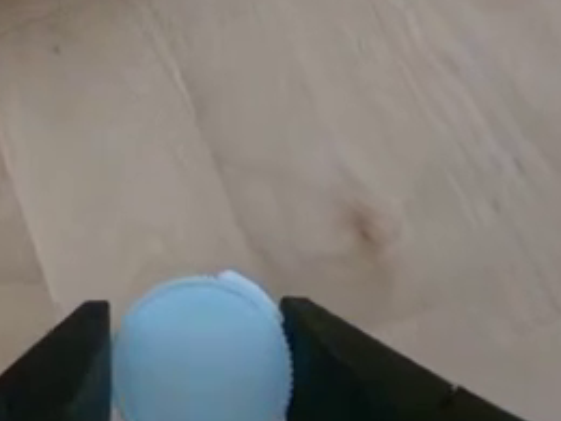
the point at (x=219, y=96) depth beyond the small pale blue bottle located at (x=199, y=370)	7 cm.
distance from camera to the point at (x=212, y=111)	17 cm.
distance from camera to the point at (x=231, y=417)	10 cm.
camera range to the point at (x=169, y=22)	17 cm.
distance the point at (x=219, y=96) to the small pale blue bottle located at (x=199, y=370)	8 cm.
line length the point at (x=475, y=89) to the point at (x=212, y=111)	6 cm.
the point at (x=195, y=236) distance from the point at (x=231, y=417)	7 cm.
